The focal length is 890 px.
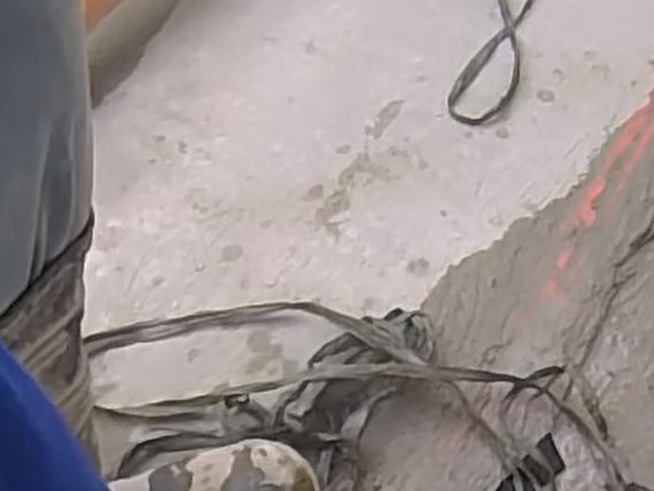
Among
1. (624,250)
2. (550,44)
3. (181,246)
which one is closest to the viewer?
(624,250)

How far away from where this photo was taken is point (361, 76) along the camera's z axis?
3.012 feet

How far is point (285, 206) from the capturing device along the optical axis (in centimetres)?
82.9

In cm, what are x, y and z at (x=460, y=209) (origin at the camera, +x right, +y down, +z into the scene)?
(12.1, -3.3, 79.8)

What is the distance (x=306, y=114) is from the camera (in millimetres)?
901

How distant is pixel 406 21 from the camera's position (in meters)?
0.943

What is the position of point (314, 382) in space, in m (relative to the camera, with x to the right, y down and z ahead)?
(-0.008, 0.101, 0.668)

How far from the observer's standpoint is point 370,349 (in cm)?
70.2

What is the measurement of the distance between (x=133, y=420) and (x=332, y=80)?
40.1 centimetres

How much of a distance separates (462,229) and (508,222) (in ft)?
0.138

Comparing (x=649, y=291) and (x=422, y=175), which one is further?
(x=422, y=175)

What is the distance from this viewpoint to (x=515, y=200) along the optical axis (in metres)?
0.794

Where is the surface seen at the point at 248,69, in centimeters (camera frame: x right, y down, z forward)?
(-8.1, -18.5, 94.9)

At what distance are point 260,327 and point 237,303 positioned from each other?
3.4 cm

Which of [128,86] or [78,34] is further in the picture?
[128,86]

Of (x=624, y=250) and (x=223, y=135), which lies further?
(x=223, y=135)

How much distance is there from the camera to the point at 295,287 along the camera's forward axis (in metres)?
0.770

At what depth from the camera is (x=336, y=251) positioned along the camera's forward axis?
79.5cm

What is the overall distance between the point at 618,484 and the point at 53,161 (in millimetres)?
453

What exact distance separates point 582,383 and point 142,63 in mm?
570

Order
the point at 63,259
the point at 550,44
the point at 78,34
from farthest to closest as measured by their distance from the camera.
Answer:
the point at 550,44
the point at 63,259
the point at 78,34

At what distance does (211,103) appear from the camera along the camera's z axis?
0.919m

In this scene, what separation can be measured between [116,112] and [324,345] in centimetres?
36.6
